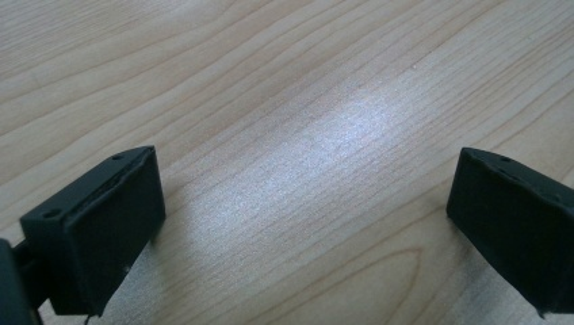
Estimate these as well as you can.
Operator: Pick the nearer of the spot at pixel x=521, y=286 and the spot at pixel x=249, y=159.
[A] the spot at pixel x=521, y=286
[B] the spot at pixel x=249, y=159
Robot: A
Operator: Pick the nearer of the spot at pixel x=72, y=56 and the spot at pixel x=6, y=230.
[A] the spot at pixel x=72, y=56
[B] the spot at pixel x=6, y=230
Robot: B
Operator: More than 20cm between the camera and the spot at pixel x=121, y=61?
[A] No
[B] Yes
Robot: A
Operator: What is the depth value of the spot at pixel x=94, y=160?
[A] 10.8cm
[B] 5.6cm
Robot: A
Operator: So how far is the spot at pixel x=94, y=160 from the spot at pixel x=72, y=56?
[A] 8.1cm
[B] 5.2cm
Robot: B
